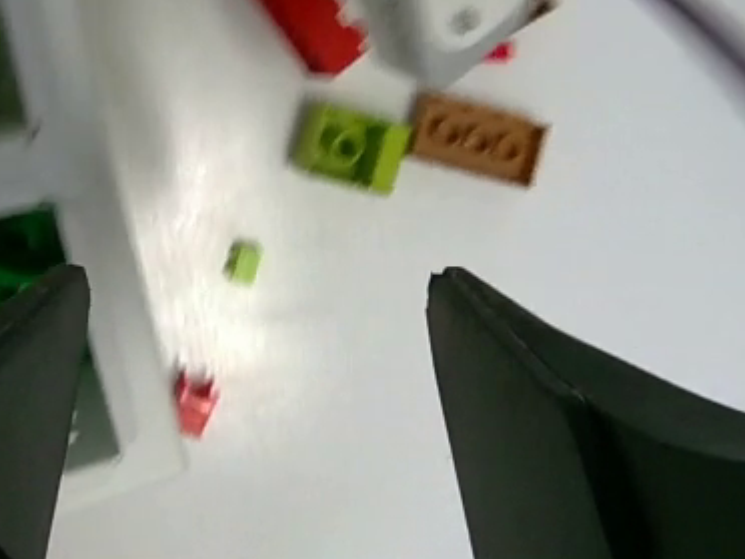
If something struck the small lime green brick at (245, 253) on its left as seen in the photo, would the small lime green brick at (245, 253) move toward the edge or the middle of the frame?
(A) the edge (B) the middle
(B)
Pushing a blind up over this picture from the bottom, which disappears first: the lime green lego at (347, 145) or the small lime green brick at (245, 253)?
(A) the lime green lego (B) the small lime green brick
(B)
